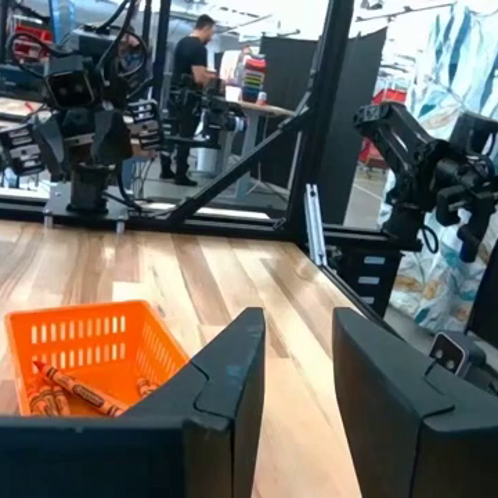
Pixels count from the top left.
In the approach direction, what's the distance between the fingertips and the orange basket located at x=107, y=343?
Approximately 9.4in

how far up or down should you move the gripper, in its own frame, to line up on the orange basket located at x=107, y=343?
Down 5.9in

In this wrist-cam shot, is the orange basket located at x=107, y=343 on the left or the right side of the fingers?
Left

